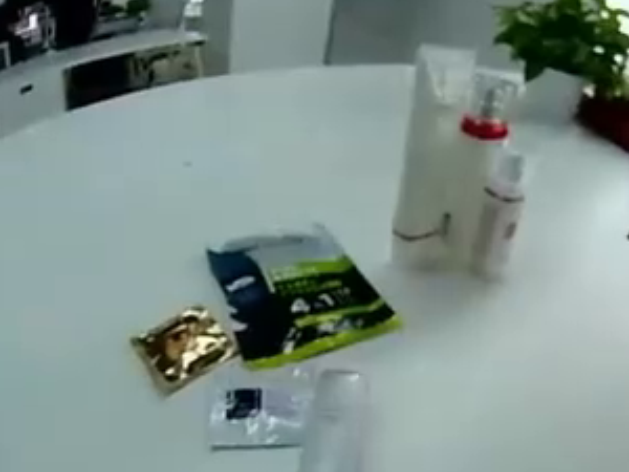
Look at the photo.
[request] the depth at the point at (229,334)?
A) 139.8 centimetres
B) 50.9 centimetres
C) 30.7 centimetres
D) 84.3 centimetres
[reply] C
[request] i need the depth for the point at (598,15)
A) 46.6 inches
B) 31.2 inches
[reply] B
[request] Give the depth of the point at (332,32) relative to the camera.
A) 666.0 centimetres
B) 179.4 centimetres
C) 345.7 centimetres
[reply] C
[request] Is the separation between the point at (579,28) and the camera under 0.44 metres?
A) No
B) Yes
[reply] A
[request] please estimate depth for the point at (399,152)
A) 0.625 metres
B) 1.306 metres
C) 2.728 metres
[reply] A
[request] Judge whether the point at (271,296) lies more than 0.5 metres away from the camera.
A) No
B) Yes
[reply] A
